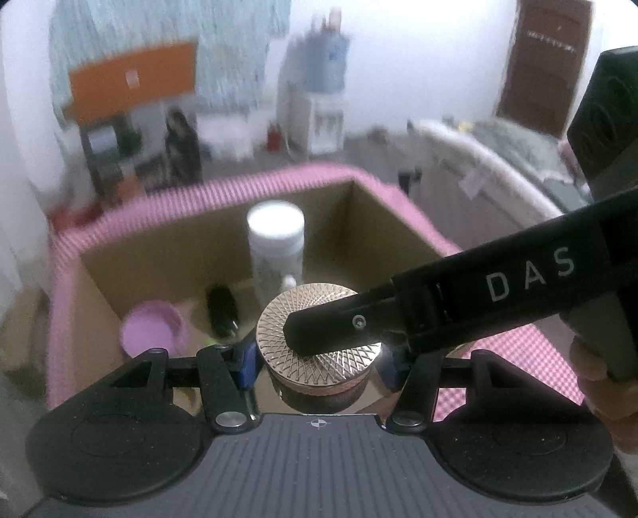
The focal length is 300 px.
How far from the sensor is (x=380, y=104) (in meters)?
1.809

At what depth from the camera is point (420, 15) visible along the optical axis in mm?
1413

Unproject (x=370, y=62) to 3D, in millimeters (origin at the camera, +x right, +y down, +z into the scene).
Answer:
(314, -1261, 1571)

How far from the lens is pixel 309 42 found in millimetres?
1284

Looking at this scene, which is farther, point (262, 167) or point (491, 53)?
point (491, 53)

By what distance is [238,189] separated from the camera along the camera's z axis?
0.440 metres

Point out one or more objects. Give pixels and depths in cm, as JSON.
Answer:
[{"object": "tall white bottle", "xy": [275, 247], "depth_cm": 24.6}, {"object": "purple plastic cup", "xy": [154, 333], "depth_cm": 25.9}, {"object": "brown cardboard box", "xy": [180, 255], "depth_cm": 26.5}, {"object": "criss-cross lid", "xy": [319, 375], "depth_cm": 10.6}]

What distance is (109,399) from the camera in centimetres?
5.7

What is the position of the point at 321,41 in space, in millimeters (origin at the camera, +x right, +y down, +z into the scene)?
(2, -1148, 1246)

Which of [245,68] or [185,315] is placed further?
[245,68]

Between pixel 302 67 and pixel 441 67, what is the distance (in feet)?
3.698

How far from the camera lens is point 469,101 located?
2086mm

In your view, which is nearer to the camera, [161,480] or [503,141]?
[161,480]

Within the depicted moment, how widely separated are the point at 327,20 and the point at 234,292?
157.5 cm

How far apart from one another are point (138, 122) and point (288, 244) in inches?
34.93

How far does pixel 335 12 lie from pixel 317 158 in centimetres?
85.8

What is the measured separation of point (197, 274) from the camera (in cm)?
28.9

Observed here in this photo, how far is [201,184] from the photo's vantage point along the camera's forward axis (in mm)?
1062
